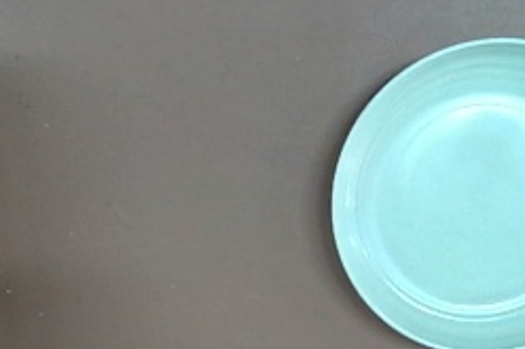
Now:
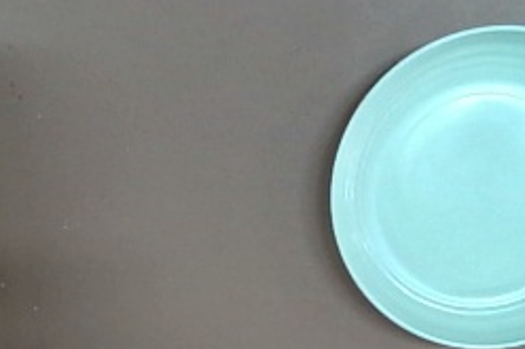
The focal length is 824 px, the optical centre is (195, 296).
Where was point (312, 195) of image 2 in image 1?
[313, 204]
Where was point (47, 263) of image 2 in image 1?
[53, 269]
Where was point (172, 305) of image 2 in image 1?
[175, 311]
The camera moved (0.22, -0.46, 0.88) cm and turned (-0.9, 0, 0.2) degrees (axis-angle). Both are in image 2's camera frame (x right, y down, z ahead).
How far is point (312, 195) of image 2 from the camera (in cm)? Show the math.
Same point in image 1: (313, 204)
Lens distortion: small
With the camera's turn undone = (313, 204) rotated by (0.9, 0, -0.2) degrees = (313, 190)
Disparity in y = 190 - 195 = -5 px, too small to triangulate
Depth ≈ 53.3 cm
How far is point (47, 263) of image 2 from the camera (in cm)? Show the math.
Same point in image 1: (53, 269)
Lens distortion: small
With the camera's turn undone = (53, 269) rotated by (0.9, 0, -0.2) degrees = (53, 257)
Disparity in x = 53 - 47 = 6 px, too small to triangulate
Depth ≈ 55.5 cm
